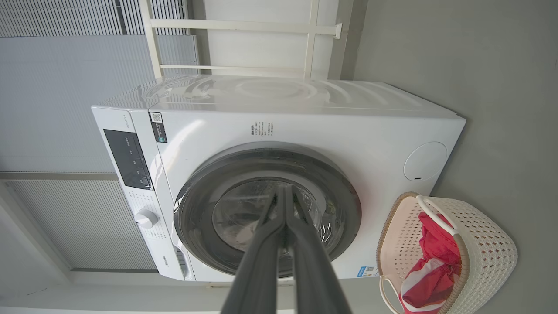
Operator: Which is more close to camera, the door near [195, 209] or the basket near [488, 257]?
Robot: The basket.
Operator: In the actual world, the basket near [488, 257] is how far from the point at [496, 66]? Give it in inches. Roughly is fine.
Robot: The distance is about 13 inches.
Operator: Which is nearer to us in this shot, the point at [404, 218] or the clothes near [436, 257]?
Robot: The clothes near [436, 257], it seems.
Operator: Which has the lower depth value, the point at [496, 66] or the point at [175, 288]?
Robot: Should be the point at [496, 66].
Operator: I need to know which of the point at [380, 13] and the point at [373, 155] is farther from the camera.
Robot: The point at [380, 13].
